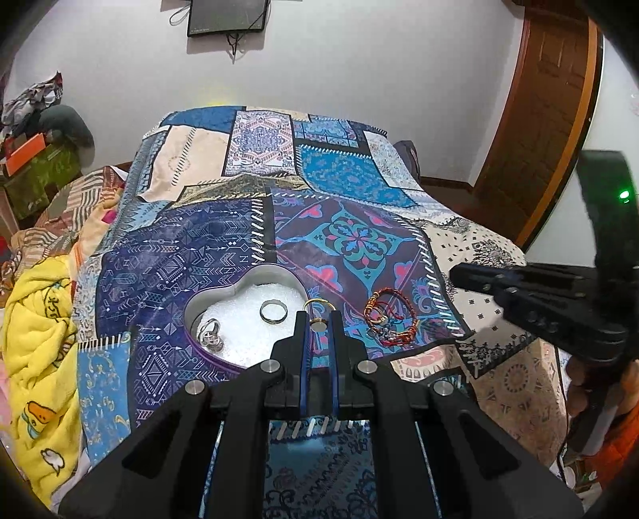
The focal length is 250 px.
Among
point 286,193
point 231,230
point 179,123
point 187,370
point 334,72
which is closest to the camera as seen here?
point 187,370

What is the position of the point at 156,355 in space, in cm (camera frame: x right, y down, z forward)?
(-13.2, 7.9, 15.4)

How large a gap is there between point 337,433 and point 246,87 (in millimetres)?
1456

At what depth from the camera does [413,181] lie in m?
0.643

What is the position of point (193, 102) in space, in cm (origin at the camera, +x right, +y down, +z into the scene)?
(-70.2, -85.6, 102.2)

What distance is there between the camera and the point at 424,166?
1731mm

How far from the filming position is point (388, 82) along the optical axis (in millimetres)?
1193

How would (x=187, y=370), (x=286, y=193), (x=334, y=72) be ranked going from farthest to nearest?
(x=334, y=72)
(x=286, y=193)
(x=187, y=370)

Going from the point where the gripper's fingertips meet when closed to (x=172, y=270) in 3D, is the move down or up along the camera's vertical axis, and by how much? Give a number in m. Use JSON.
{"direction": "up", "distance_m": 0.022}

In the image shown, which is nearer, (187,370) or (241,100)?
(187,370)

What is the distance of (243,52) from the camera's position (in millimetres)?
903

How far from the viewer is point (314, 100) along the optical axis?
1.210 m

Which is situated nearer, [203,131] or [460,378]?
[460,378]

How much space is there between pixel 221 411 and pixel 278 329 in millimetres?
115

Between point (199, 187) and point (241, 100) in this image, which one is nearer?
point (199, 187)

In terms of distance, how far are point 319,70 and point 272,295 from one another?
4.558ft

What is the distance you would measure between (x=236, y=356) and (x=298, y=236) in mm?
148

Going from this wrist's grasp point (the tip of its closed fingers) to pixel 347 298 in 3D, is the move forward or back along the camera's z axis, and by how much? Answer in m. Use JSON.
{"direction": "forward", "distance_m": 0.106}

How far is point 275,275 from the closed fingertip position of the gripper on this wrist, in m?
0.087

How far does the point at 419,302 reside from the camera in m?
0.256

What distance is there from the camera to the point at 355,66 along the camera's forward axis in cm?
108.9

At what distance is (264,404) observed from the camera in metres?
0.065

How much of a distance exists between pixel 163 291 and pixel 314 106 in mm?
1395

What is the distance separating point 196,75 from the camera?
0.914 metres

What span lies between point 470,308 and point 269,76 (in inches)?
54.67

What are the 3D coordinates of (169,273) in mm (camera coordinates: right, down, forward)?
(-147, 16, 208)

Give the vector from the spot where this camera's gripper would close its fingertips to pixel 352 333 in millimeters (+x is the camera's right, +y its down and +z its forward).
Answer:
(29, 34, 83)
